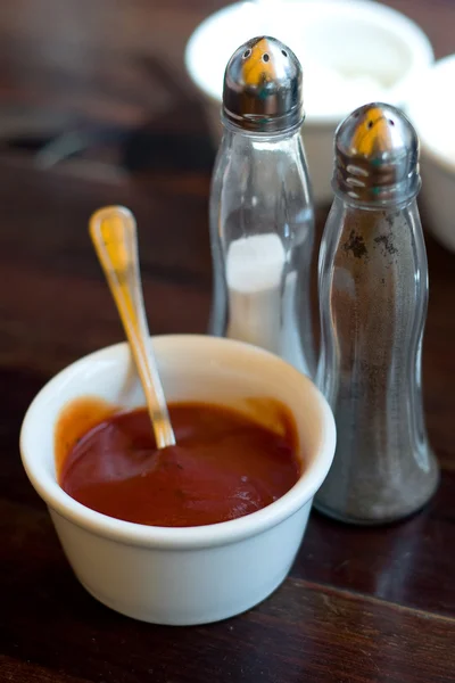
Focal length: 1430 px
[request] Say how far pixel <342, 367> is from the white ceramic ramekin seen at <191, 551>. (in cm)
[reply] Estimated: 7.8 centimetres.
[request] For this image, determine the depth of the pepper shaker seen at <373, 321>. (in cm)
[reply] I'd say 41.0 centimetres.
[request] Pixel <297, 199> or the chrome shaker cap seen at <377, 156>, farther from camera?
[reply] That would be pixel <297, 199>.
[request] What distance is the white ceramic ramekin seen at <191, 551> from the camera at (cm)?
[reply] I'd estimate 38.1 centimetres.
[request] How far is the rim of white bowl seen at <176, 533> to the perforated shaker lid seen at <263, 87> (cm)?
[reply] Looks like 12.6 centimetres.
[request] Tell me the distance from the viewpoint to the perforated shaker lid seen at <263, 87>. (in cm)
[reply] 39.9 centimetres or so.
